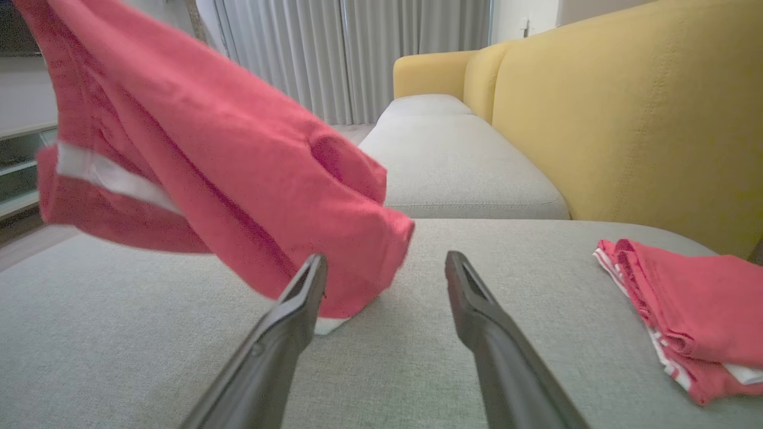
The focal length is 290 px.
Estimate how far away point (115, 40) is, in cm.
18.6
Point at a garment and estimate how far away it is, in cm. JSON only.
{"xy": [238, 166], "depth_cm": 19.2}
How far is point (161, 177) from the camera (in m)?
0.196
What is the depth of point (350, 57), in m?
3.327
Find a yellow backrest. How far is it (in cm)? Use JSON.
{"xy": [625, 119], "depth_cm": 47.3}
